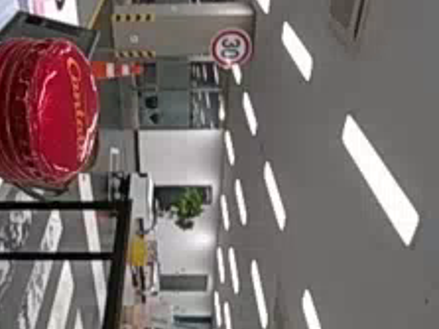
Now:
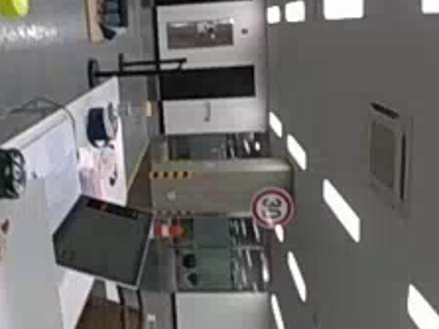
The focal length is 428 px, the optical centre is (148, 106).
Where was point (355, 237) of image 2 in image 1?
[306, 76]
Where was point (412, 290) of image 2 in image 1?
[349, 120]
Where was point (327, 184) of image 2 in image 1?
[287, 26]
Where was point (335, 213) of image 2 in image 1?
[291, 54]
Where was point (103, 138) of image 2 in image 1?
out of view
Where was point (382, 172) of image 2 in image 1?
[341, 12]
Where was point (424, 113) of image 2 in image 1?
out of view
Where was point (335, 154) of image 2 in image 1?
out of view
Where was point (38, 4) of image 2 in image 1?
out of view
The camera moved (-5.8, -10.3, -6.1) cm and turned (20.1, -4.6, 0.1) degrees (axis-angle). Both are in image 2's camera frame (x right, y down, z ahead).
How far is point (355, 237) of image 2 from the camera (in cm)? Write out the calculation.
Match in image 1: (306, 76)
Lens distortion: small
Corrected for the turn = (306, 76) rotated by (-20.1, 4.6, -0.1) degrees = (354, 231)
Parallax in y = 231 - 237 = -6 px, too small to triangulate
Estimated depth ~ 477.0 cm
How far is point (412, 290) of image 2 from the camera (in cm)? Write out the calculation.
Match in image 1: (349, 120)
Lens distortion: small
Corrected for the turn = (349, 120) rotated by (-20.1, 4.6, -0.1) degrees = (411, 283)
Parallax in y = 283 - 290 = -7 px, too small to triangulate
Estimated depth ~ 350.1 cm
